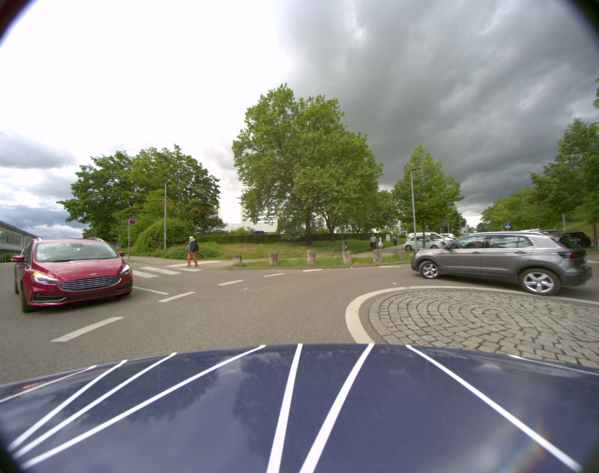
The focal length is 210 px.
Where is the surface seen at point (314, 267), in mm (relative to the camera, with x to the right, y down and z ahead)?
(683, 1422, 10398)

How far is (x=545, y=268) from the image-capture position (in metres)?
4.95

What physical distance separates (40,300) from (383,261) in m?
12.6

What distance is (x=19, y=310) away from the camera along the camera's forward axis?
4758mm

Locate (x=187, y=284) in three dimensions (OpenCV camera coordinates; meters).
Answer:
(-4.18, 1.71, 7.80)

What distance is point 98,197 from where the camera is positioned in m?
28.4

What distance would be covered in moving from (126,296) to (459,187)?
21003 mm

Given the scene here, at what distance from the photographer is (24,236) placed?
5846 cm

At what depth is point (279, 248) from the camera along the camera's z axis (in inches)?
876

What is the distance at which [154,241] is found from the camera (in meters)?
18.1

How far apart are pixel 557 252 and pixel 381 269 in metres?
5.58

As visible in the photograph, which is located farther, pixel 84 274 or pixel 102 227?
pixel 102 227

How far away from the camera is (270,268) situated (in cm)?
1065

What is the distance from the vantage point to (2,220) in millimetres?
40546

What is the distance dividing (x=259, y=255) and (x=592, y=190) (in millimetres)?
22868

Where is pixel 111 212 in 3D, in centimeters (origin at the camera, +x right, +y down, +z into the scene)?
(-2718, -377, 3017)

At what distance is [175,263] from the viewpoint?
13.8 m

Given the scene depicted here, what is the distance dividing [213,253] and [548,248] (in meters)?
17.2

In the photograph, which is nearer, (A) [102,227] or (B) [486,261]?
(B) [486,261]

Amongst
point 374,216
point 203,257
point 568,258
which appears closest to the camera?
point 568,258

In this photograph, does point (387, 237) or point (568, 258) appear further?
point (387, 237)

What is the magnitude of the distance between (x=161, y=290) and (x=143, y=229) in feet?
68.8

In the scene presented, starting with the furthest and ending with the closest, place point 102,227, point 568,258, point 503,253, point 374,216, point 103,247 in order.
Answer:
point 374,216 → point 102,227 → point 103,247 → point 503,253 → point 568,258
